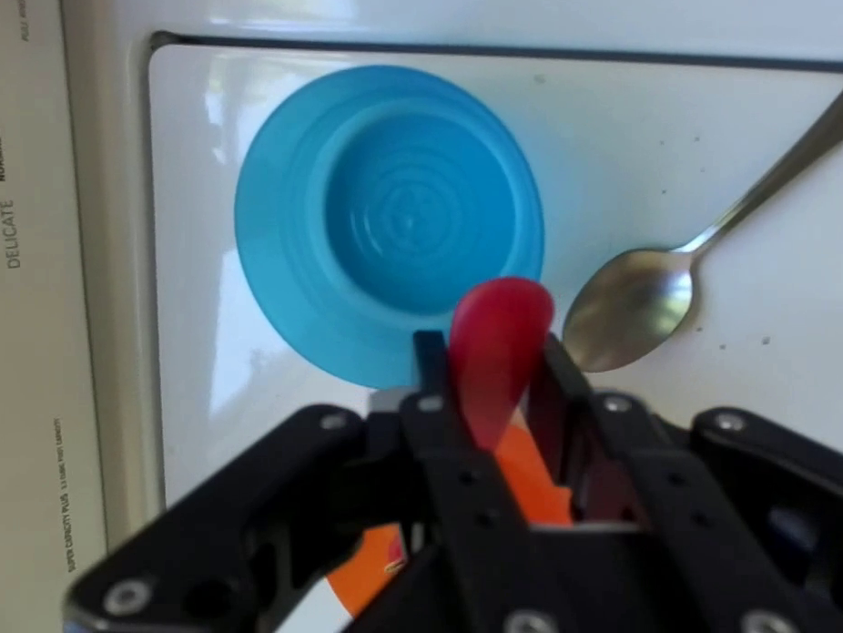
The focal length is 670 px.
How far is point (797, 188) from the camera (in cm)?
22.1
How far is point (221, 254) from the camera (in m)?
0.329
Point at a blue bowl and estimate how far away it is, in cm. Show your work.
Location: (389, 203)
Edges: (263, 311), (497, 118)
Span in the image = sqrt((497 - 263)^2 + (311 - 118)^2) = 303 px
Physical span ≈ 11.7 cm
Distance = focal length * physical span / span in the image = 670 * 11.7 / 303 = 25.9 cm
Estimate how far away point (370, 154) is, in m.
0.273
